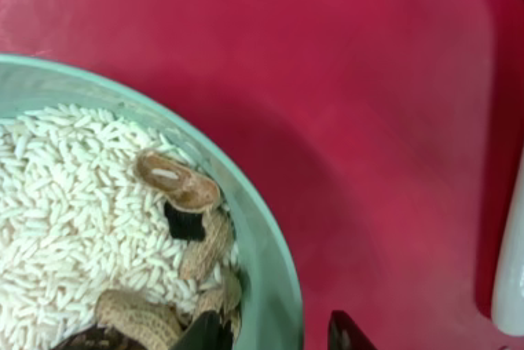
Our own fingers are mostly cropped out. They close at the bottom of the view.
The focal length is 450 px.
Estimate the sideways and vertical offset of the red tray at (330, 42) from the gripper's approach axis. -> 1.6 cm right and 5.0 cm up
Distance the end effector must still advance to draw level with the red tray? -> 6.4 cm
